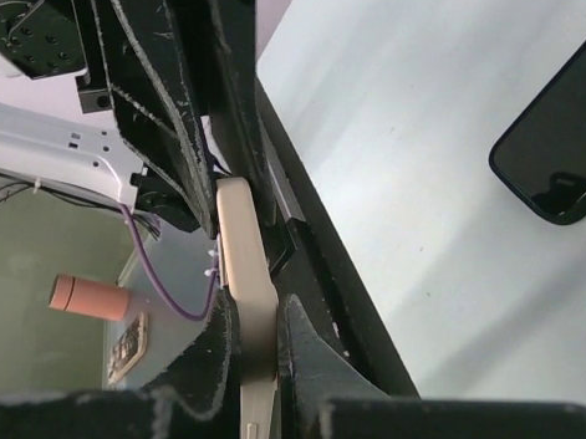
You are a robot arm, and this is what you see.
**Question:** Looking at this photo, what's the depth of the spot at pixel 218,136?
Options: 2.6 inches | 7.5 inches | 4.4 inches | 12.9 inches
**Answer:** 7.5 inches

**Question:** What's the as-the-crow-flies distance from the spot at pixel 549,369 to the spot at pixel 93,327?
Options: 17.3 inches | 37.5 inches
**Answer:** 37.5 inches

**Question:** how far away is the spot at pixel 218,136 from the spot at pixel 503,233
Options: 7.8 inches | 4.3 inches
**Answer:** 7.8 inches

